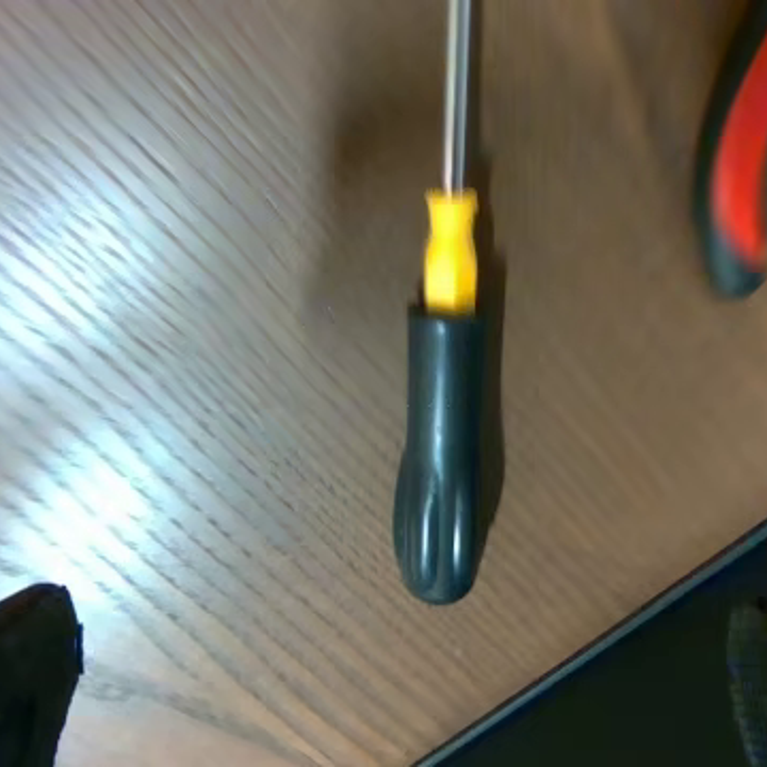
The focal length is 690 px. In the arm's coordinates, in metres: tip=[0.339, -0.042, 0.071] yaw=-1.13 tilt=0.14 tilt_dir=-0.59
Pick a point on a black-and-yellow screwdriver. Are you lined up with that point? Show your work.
Black-and-yellow screwdriver: at (437, 471)
Spot straight below the gripper: (366, 403)
Offset right in the image ≈ 0.015 m
Offset up in the image ≈ -0.010 m
Image right, in the arm's axes = (cos(yaw), sin(yaw)) = (cos(-1.13), sin(-1.13)) = (0.427, -0.904)
Image up, in the arm's axes = (-sin(yaw), cos(yaw)) = (0.904, 0.427)
Move = offset right · image right + offset up · image up = 0.015 · (0.427, -0.904) + (-0.010) · (0.904, 0.427) = (-0.003, -0.018) m
Goal = tip + move = (0.339, -0.042) + (-0.003, -0.018) = (0.336, -0.060) m
Length of the move = √((-0.003)² + (-0.018)²) = 0.018 m
Lined up (within 0.02 m)? 0.018 < 0.02, so yes
